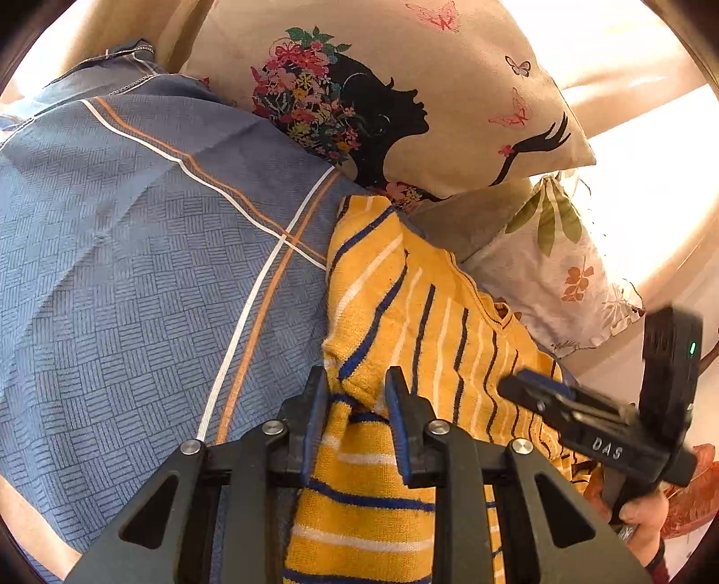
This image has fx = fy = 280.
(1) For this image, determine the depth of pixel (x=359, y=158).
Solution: Around 23.8 centimetres.
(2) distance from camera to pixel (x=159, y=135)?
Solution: Somewhere near 12.4 centimetres.
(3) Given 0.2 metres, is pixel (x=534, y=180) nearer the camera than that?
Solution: no
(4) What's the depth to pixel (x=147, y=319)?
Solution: Depth: 9.0 centimetres.
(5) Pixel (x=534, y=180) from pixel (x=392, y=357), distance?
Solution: Roughly 31.8 centimetres in a straight line.
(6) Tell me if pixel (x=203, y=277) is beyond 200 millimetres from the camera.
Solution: no
